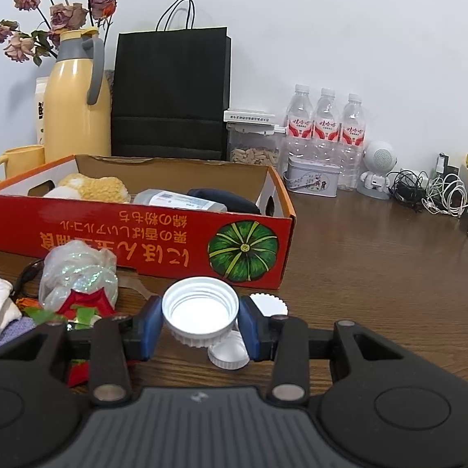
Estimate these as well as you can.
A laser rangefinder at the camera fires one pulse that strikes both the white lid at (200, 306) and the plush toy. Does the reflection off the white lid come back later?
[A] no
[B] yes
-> A
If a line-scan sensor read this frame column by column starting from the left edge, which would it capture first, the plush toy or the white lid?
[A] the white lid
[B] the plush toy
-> B
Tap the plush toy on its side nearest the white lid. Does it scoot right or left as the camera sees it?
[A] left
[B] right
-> A
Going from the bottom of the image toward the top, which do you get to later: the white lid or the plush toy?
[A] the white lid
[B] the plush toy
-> B
